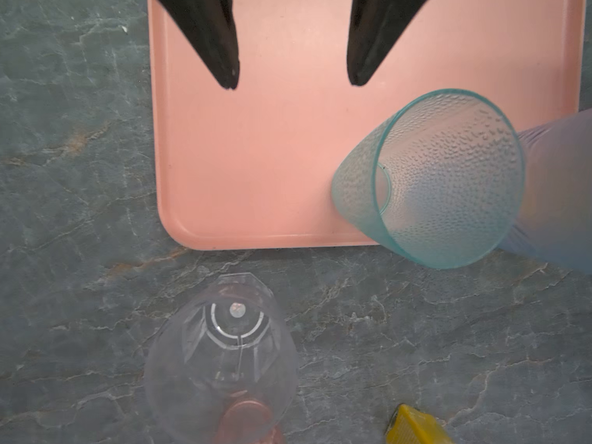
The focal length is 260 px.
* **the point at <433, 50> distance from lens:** 0.24 m
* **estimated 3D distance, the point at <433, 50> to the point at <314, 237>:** 0.19 m
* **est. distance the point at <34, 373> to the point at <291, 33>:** 0.34 m
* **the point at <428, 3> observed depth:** 0.23 m
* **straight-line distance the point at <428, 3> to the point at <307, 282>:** 0.26 m
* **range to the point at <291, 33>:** 0.22 m
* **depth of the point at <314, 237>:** 0.23 m
